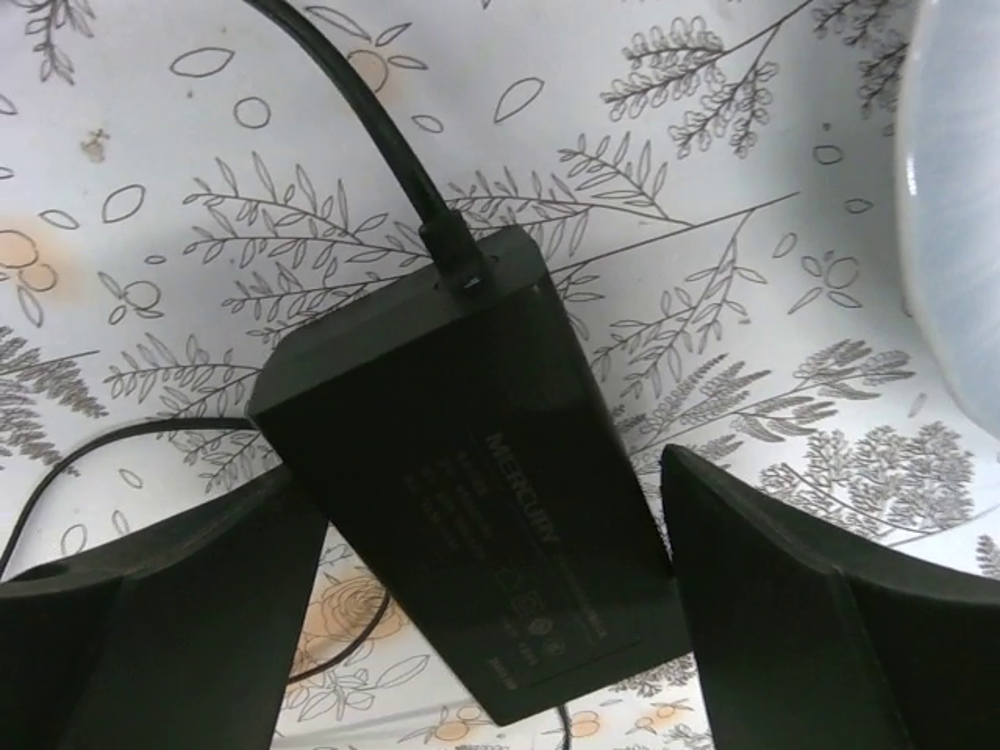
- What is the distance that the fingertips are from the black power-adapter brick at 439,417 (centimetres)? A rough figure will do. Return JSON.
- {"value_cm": 4}
